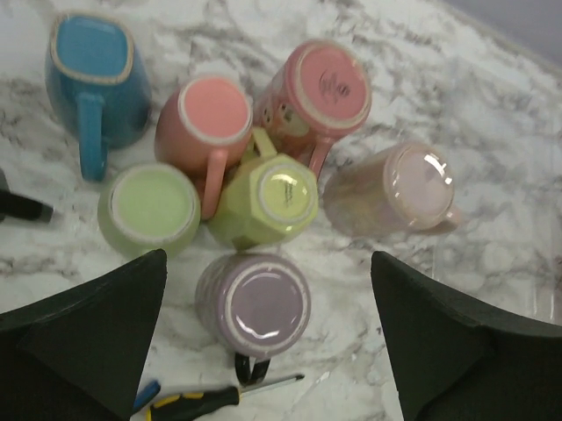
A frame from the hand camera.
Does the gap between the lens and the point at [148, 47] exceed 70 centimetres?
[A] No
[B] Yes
A
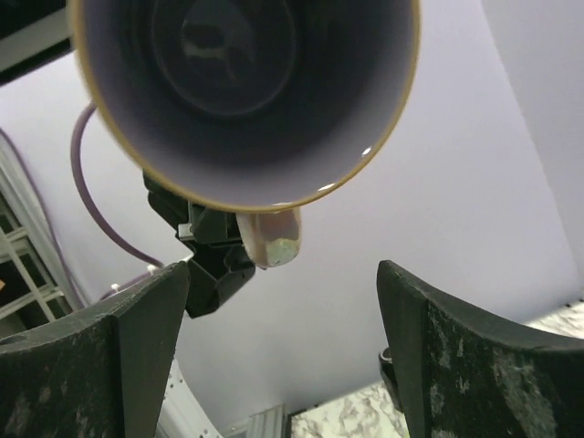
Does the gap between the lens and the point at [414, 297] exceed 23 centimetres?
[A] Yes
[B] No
B
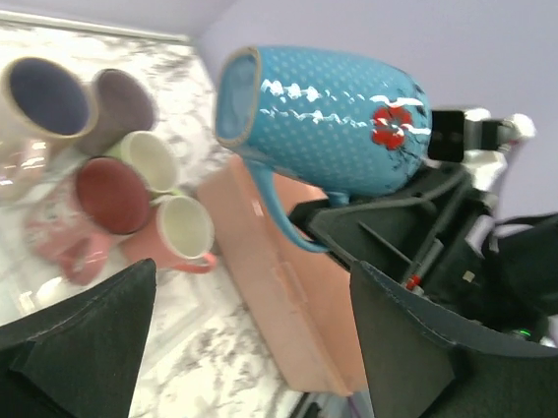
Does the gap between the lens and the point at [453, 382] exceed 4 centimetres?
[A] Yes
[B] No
A
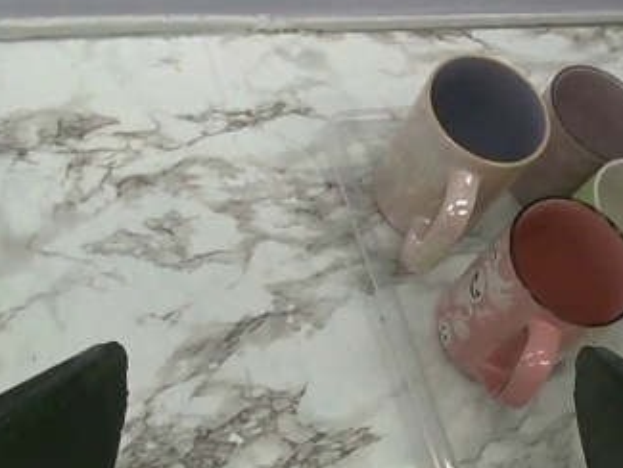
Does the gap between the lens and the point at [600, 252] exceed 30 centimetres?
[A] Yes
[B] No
A
